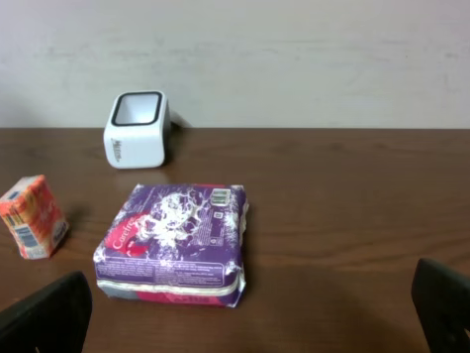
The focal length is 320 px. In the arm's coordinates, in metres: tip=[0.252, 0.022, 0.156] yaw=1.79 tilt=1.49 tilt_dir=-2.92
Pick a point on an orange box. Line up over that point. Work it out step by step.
Orange box: pixel (27, 208)
Going straight down, the gripper lands: below the image
Gap right in the image ≈ -0.212 m
Gap up in the image ≈ 0.185 m
Image right, in the arm's axes = (cos(yaw), sin(yaw)) = (cos(1.79), sin(1.79)) = (-0.217, 0.976)
Image up, in the arm's axes = (-sin(yaw), cos(yaw)) = (-0.976, -0.217)
Move = gap right × image right + gap up × image up = -0.212 × (-0.217, 0.976) + 0.185 × (-0.976, -0.217) = (-0.135, -0.247) m
Goal = tip + move = (0.252, 0.022) + (-0.135, -0.247) = (0.117, -0.225) m
Length of the move = √((-0.135)² + (-0.247)²) = 0.281 m
Lined up to begin with (within 0.02 m)? 0.281 ≥ 0.02, so no
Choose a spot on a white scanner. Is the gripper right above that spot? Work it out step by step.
White scanner: pixel (138, 125)
Going straight down, the gripper lands: below the image
Gap right in the image ≈ -0.157 m
Gap up in the image ≈ 0.376 m
Image right, in the arm's axes = (cos(yaw), sin(yaw)) = (cos(1.79), sin(1.79)) = (-0.217, 0.976)
Image up, in the arm's axes = (-sin(yaw), cos(yaw)) = (-0.976, -0.217)
Move = gap right × image right + gap up × image up = -0.157 × (-0.217, 0.976) + 0.376 × (-0.976, -0.217) = (-0.333, -0.235) m
Goal = tip + move = (0.252, 0.022) + (-0.333, -0.235) = (-0.081, -0.213) m
Length of the move = √((-0.333)² + (-0.235)²) = 0.408 m
Lined up (within 0.02 m)? 0.408 ≥ 0.02, so no
